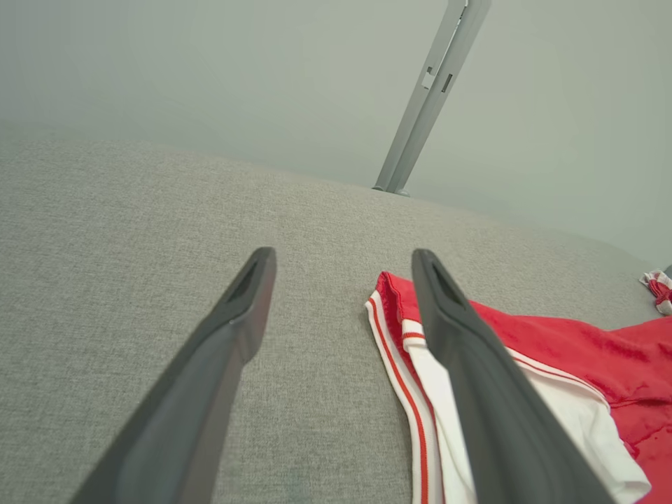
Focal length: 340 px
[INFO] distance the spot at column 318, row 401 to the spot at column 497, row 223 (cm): 40.5
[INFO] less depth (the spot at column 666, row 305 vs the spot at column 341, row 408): spot at column 341, row 408
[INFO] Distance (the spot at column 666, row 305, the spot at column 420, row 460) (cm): 43.5
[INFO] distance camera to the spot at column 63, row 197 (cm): 26.3
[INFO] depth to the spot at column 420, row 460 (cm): 18.6
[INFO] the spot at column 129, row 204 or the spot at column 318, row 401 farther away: spot at column 129, row 204
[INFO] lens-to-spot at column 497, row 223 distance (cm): 49.6
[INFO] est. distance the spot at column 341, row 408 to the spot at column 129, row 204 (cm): 23.3
